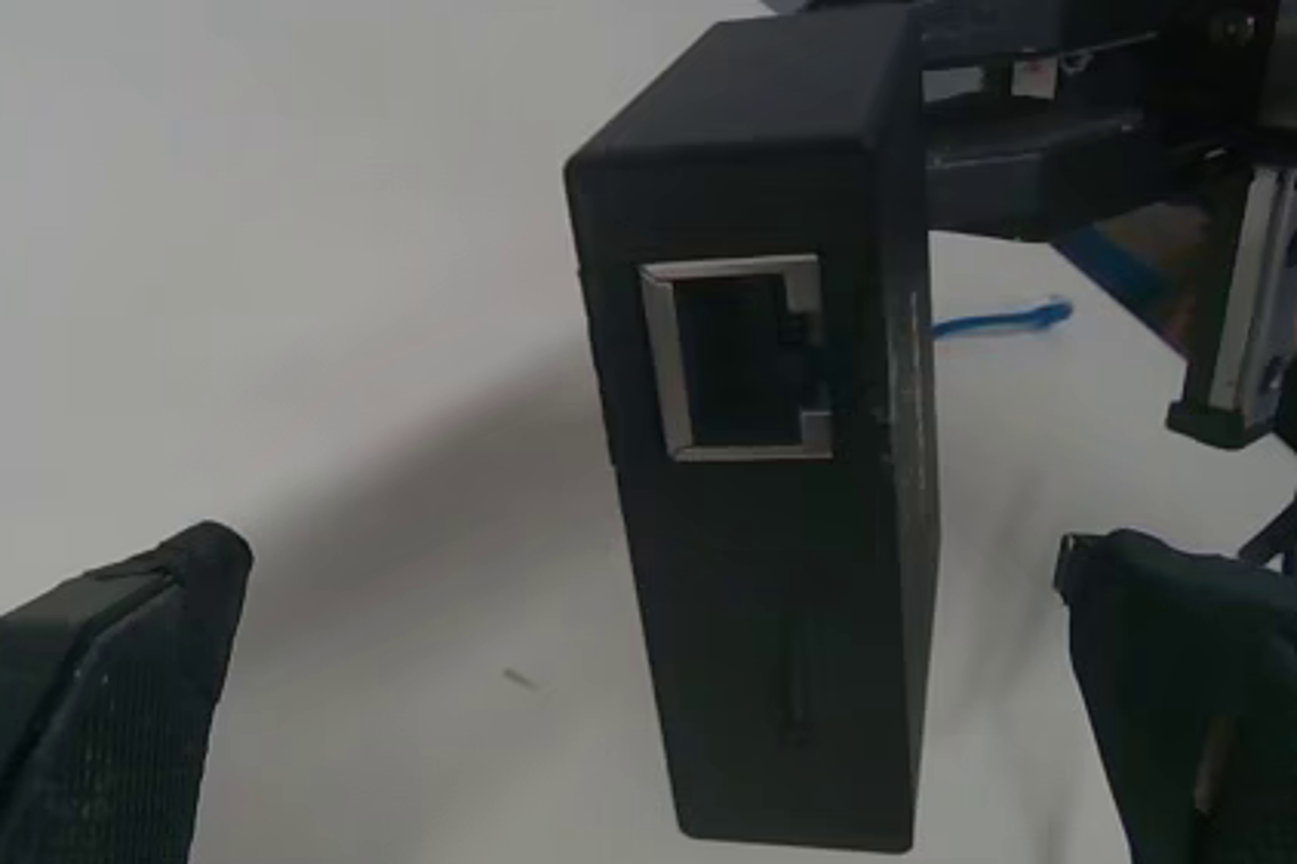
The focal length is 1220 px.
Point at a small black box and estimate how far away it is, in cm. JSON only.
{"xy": [751, 201], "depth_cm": 8.9}
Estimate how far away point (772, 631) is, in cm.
10.3
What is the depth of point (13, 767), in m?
0.06
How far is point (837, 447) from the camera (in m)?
0.10
